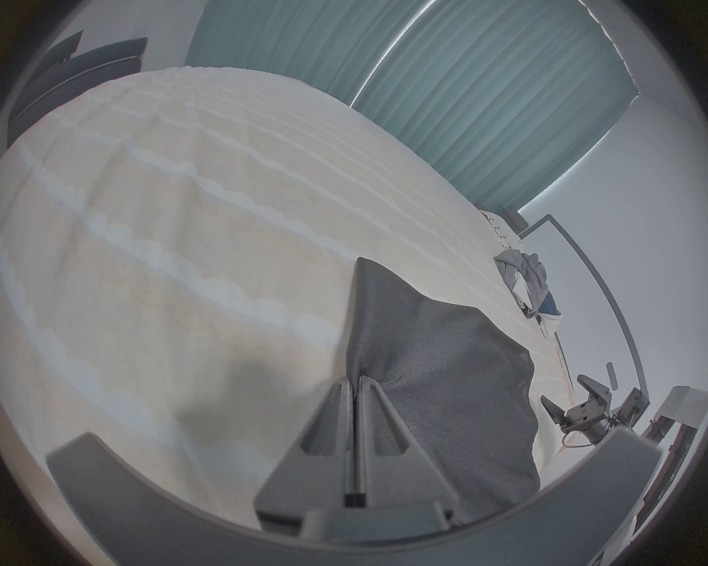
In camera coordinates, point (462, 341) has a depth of 17 cm.
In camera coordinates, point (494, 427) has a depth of 14 cm.
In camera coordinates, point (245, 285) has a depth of 10 cm.
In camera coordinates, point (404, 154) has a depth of 68 cm.
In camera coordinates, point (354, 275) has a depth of 16 cm.
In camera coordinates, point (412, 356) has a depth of 13 cm.
